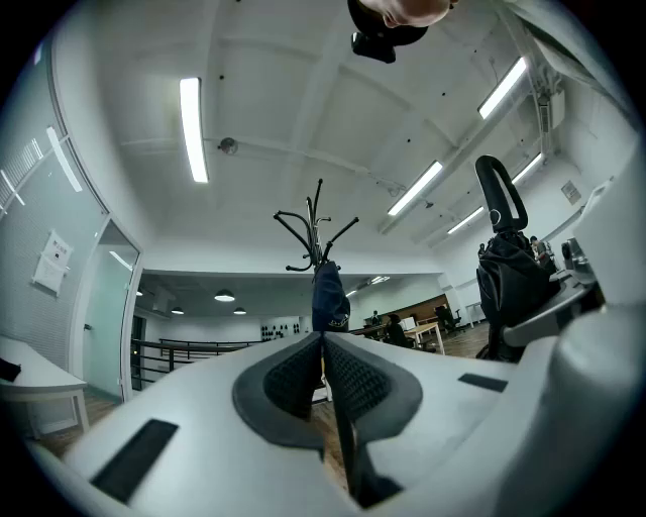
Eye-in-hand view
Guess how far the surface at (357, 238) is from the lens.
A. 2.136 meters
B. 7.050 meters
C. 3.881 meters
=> C
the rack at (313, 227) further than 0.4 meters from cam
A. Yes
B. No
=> A
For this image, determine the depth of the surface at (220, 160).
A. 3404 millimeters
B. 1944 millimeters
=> B
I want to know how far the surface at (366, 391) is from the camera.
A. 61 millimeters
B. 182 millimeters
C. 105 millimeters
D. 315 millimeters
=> A
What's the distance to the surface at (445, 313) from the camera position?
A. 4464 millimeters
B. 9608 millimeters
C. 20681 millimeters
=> A
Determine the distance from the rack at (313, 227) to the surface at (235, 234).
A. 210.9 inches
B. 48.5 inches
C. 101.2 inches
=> C
